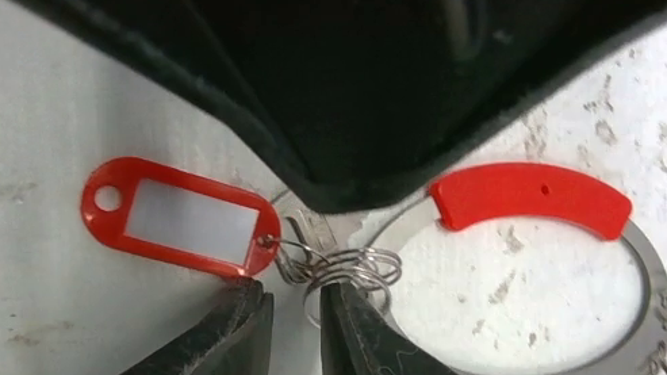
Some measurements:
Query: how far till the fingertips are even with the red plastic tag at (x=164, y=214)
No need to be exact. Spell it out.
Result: eleven millimetres
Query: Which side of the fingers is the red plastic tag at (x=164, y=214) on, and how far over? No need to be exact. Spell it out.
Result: thirty-one millimetres to the left
